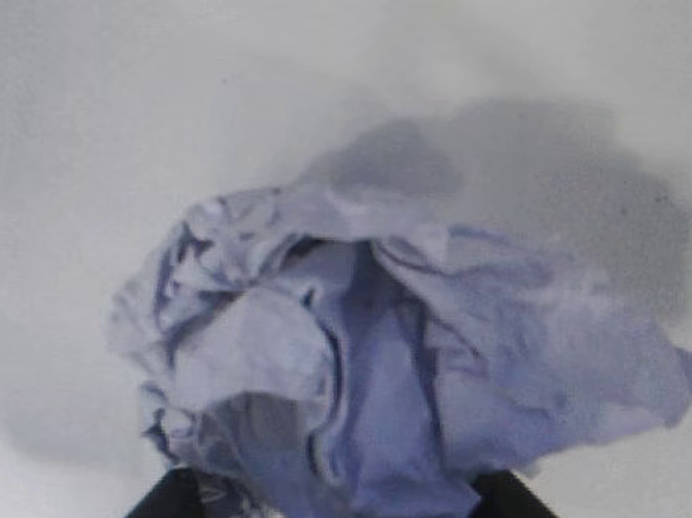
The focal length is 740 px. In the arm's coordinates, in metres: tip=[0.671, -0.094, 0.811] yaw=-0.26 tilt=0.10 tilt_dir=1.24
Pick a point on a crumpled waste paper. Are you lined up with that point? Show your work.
Crumpled waste paper: pixel (364, 364)
Spot straight below the gripper: (330, 489)
Offset right in the image: about 0.004 m
Offset up in the image: about 0.029 m
Image right, in the arm's axes = (cos(yaw), sin(yaw)) = (cos(-0.26), sin(-0.26)) = (0.966, -0.257)
Image up, in the arm's axes = (-sin(yaw), cos(yaw)) = (0.257, 0.966)
Move = offset right * image right + offset up * image up = 0.004 * (0.966, -0.257) + 0.029 * (0.257, 0.966) = (0.011, 0.027) m
New position = tip + move = (0.671, -0.094) + (0.011, 0.027) = (0.682, -0.067) m
Distance to move = sqrt(0.011^2 + 0.027^2) = 0.029 m
Lined up (within 0.02 m)? 0.029 >= 0.02, so no
